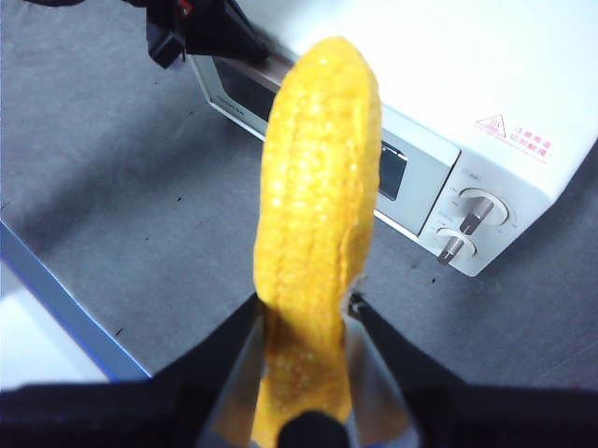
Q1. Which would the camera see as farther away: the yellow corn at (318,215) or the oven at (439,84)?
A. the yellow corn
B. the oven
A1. B.

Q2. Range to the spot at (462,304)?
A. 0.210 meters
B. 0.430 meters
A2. B.

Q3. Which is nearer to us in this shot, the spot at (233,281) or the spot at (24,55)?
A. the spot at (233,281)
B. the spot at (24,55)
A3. A.

